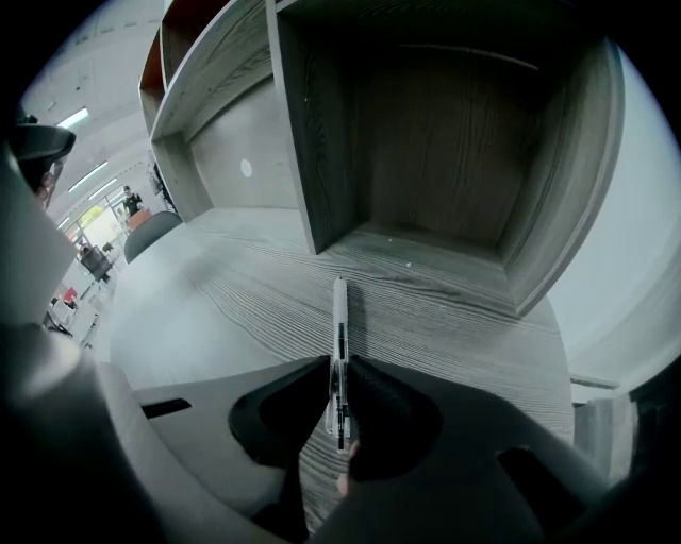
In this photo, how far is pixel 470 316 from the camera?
0.126 m

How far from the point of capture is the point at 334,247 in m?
0.223

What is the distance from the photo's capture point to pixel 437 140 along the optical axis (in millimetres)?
153

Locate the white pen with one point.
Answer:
(338, 318)

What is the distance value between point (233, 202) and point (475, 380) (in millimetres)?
678

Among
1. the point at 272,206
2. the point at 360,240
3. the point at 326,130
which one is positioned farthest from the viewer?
the point at 272,206

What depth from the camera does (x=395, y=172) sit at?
209 mm

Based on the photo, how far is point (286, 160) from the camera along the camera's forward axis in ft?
0.913

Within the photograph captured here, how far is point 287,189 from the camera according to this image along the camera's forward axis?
1.077 feet

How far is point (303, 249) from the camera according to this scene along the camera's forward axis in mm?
227

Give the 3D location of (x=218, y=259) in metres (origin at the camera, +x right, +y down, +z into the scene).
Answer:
(-0.207, -0.027, 0.233)

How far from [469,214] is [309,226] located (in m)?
0.232

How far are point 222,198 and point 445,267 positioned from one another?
0.679 meters

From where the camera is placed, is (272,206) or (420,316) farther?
(272,206)

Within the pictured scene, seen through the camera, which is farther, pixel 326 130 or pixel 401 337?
pixel 326 130

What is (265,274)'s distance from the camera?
0.194 m

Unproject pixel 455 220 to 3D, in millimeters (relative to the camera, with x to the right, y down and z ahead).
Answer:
(178, -86, 210)

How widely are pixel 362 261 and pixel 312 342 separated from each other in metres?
0.111
